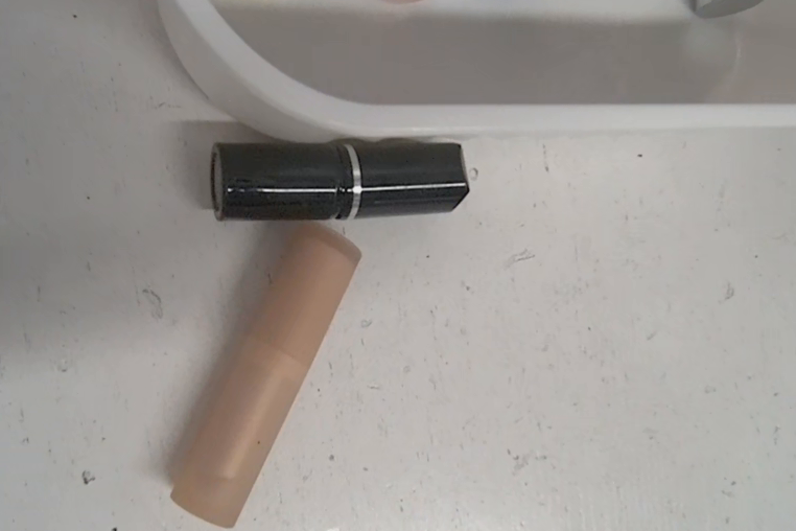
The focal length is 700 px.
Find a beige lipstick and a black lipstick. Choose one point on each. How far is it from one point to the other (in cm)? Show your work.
Beige lipstick: at (264, 372), depth ≈ 20.8 cm
Black lipstick: at (337, 179), depth ≈ 20.3 cm
Offset in the image plane ≈ 5.7 cm
Depth offset = 20.8 - 20.3 = 0.5 cm
Straight-line distance = sqrt(offset in the image plane^2 + depth offset^2) = sqrt(5.7^2 + 0.5^2) = 5.7 cm
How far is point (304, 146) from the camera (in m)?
0.201
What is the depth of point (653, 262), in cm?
27.4
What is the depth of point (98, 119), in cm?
20.2
